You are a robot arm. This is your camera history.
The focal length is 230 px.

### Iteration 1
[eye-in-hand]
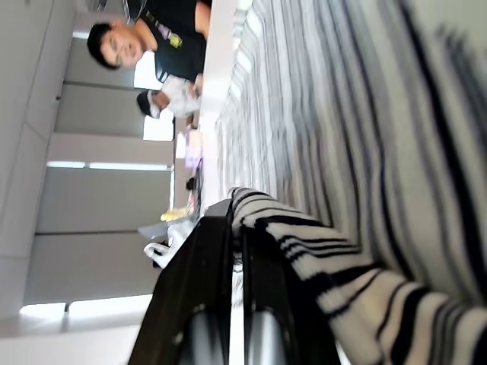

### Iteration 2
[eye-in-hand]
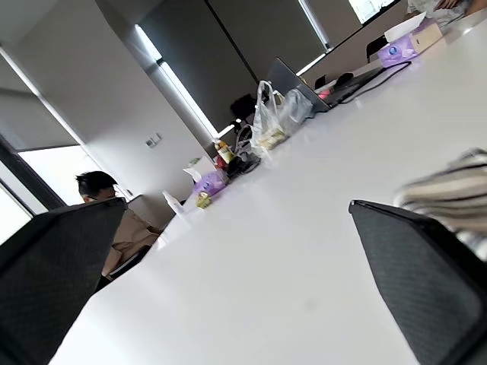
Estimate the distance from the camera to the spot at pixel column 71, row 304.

Its depth is about 2.4 inches.

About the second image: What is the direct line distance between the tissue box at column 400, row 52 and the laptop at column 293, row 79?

approx 12.3 inches

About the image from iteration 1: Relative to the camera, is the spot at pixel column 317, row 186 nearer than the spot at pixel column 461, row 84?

no

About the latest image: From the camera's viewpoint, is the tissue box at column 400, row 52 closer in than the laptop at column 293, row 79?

yes

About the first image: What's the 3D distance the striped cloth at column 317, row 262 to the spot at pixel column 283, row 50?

About 6.5 inches.

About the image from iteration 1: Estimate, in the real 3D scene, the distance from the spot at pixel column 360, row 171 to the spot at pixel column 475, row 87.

I'd say 1.8 inches.

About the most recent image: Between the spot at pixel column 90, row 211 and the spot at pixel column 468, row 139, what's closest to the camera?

The spot at pixel column 90, row 211 is closer to the camera.

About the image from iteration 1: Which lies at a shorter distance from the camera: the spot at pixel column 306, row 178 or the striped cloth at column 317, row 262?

It's the striped cloth at column 317, row 262.

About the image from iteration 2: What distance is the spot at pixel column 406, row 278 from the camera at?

2.4 inches.

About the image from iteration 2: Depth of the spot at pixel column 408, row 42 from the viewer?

I'd say 24.7 inches.

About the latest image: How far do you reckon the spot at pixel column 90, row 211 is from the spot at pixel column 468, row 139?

~11.4 inches

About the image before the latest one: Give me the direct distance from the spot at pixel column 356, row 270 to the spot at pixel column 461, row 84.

Close to 2.6 inches.

